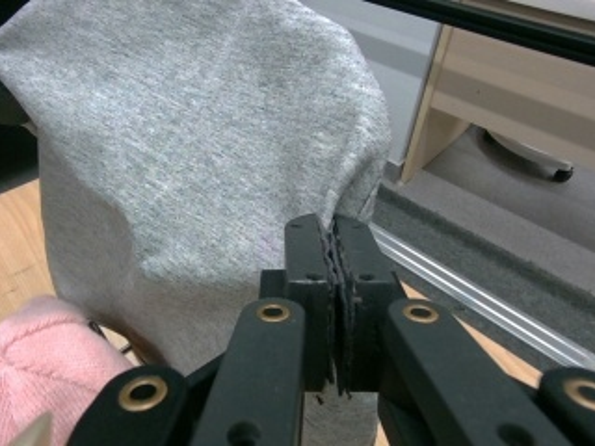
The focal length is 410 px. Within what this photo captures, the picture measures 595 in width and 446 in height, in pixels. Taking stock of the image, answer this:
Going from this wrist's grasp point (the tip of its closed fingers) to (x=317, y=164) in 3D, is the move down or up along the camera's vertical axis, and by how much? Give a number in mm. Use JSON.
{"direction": "up", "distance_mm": 26}

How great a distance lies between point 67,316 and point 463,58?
1292 mm

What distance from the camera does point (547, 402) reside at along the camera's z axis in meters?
0.056

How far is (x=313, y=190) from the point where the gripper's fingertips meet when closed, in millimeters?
25

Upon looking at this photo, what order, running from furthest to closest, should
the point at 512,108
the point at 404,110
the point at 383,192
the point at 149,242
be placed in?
the point at 383,192 > the point at 404,110 > the point at 512,108 > the point at 149,242

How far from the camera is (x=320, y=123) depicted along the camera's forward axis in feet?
0.445

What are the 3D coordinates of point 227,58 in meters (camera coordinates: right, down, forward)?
(-0.028, -0.066, 0.161)

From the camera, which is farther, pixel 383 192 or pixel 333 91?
pixel 383 192

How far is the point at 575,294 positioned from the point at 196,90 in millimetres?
1369

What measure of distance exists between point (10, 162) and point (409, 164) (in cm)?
141.2

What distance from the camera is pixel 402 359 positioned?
0.065m

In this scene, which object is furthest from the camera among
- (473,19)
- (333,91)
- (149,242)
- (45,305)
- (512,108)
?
(512,108)

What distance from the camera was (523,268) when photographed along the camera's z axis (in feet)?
4.138

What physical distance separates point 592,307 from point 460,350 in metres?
1.394

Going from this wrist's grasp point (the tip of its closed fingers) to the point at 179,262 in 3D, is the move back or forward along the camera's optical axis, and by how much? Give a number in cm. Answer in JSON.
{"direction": "forward", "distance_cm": 3.9}

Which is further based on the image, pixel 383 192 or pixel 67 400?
pixel 383 192

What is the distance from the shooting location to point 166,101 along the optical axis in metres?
0.164

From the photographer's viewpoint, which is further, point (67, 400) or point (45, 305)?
point (45, 305)

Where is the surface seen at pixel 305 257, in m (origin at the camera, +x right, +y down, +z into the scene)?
(0.002, 0.007, 0.088)

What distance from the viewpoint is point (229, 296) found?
147 millimetres

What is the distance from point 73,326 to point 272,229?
0.355 ft

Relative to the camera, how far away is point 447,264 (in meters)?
1.260

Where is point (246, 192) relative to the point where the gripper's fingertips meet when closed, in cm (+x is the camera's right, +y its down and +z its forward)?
(-2.5, -1.8, 3.5)

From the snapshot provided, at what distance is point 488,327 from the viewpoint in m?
1.116

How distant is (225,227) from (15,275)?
395 millimetres

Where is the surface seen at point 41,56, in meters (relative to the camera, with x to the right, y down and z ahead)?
(-0.112, -0.073, 0.174)

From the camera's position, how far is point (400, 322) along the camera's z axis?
6.8cm
